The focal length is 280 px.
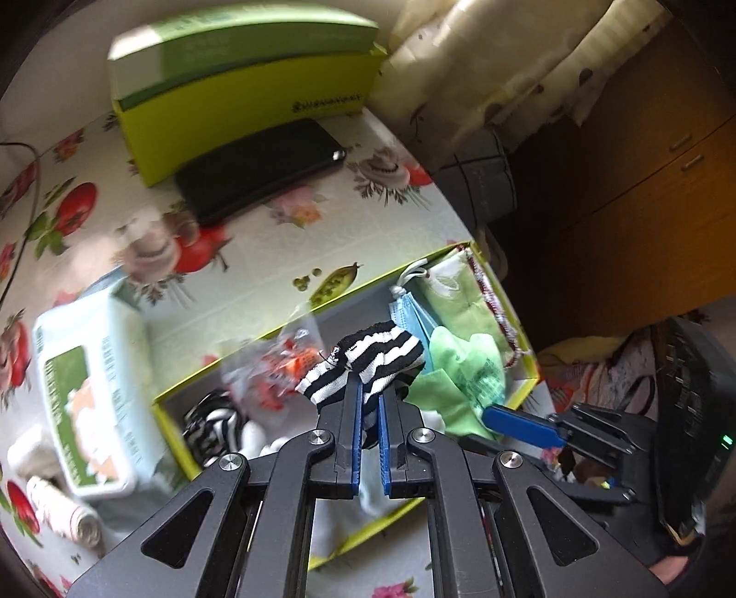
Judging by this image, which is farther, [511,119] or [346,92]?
[511,119]

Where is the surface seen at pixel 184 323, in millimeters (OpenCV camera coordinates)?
(-138, 11, 183)

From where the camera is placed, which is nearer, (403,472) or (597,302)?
(403,472)

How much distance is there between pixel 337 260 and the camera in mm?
236

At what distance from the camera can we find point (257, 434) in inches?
6.27

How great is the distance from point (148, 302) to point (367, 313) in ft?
0.593

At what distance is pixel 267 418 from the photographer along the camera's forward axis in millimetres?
176

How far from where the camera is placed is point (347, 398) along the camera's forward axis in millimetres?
101

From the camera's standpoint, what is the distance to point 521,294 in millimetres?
925

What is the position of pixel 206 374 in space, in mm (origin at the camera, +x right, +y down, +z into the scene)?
(-100, 41, 155)

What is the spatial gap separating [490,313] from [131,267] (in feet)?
1.004

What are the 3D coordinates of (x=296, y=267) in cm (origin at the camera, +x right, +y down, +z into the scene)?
(-5.7, -3.3, 22.3)

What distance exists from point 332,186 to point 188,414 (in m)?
0.231

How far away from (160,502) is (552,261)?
3.368 feet

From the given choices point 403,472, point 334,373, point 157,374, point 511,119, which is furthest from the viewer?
point 511,119

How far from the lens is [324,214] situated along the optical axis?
9.64 inches

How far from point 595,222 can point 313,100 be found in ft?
2.639

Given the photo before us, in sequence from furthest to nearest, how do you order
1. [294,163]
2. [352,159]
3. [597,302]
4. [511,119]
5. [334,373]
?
[597,302], [511,119], [352,159], [294,163], [334,373]

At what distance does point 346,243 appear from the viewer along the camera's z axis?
24.4cm

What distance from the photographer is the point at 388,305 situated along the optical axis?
0.762 feet

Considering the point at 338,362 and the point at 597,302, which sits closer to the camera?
the point at 338,362

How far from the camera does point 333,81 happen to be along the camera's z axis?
22.7cm

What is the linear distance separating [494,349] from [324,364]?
14.5 centimetres
